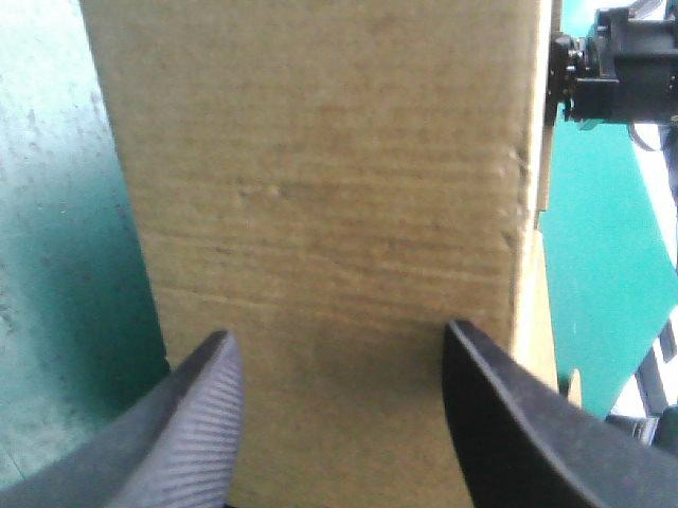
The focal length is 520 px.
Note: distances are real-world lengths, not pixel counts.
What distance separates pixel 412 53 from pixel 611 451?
0.074 metres

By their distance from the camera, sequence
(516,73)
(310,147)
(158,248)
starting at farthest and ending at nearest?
(158,248) > (310,147) > (516,73)

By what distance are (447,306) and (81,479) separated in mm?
79

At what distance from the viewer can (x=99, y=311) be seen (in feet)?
0.879

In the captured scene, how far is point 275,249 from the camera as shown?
13.2 centimetres

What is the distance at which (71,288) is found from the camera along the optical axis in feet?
0.859

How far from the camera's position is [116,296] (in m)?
0.274

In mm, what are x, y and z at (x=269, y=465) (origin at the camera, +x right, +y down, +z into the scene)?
(-20, 76, 168)

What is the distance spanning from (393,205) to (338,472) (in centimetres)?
8.8

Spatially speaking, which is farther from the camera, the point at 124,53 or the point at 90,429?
the point at 90,429

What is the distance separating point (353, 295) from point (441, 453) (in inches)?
1.87

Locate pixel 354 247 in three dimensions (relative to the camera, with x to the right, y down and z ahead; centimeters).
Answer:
(0.5, 0.5, 12.2)

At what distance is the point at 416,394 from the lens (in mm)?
131

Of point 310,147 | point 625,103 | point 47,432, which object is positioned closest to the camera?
point 310,147

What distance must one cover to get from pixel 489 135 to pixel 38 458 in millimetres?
249

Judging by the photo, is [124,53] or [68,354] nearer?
[124,53]

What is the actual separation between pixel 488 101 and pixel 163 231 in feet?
0.303

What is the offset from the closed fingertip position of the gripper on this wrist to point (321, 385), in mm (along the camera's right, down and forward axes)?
(-5, 12, 24)

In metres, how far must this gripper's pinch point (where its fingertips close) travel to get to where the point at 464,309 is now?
0.031

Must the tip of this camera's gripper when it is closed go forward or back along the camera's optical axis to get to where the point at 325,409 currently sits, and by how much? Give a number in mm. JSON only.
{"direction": "forward", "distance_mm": 27}

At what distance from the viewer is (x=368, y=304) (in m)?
0.127

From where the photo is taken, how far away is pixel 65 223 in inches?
10.43

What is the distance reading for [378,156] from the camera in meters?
0.112

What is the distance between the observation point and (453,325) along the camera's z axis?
113mm

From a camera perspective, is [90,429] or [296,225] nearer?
[296,225]

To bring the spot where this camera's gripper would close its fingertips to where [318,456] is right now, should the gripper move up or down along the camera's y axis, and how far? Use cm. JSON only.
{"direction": "down", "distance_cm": 3.6}

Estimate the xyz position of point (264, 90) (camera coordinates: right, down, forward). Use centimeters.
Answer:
(-1.5, -3.0, 11.6)
